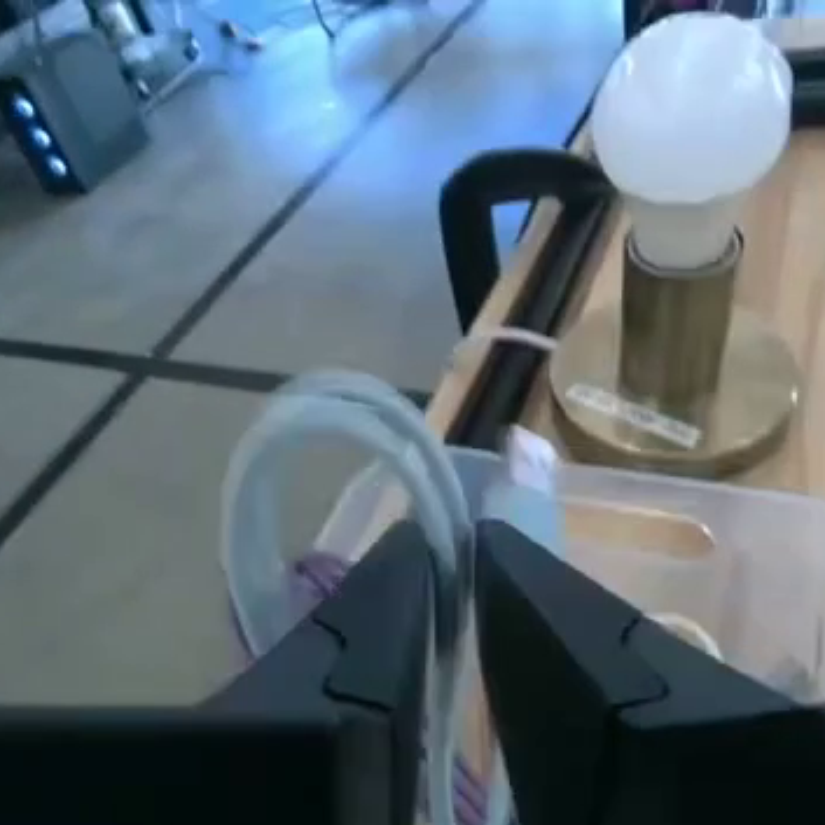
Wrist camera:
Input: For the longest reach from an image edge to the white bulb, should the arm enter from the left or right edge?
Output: left
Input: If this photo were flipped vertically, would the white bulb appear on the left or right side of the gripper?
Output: right
